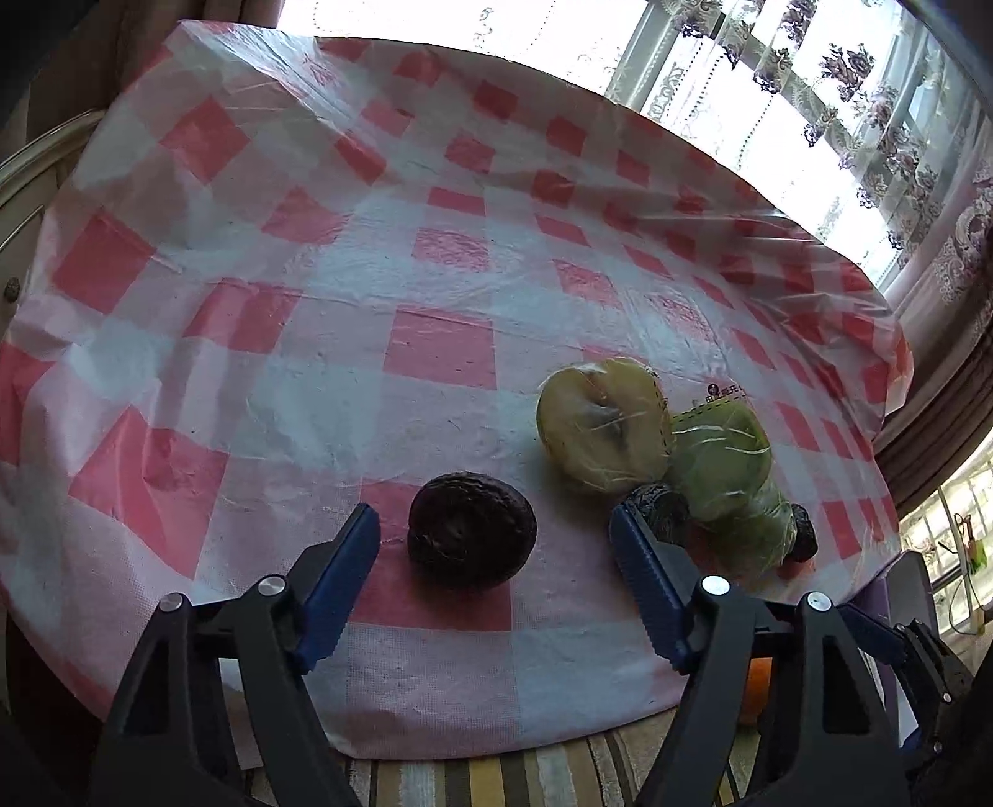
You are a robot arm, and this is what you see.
The estimated width of the dark wrinkled fruit at (x=473, y=531) is 4.1 centimetres.
Between the red-and-white checked plastic cloth at (x=315, y=273) and the dark wrinkled fruit at (x=473, y=531), the distance is 18.4 centimetres.
The dark wrinkled fruit at (x=473, y=531) lies at roughly 11.5 centimetres from the camera.
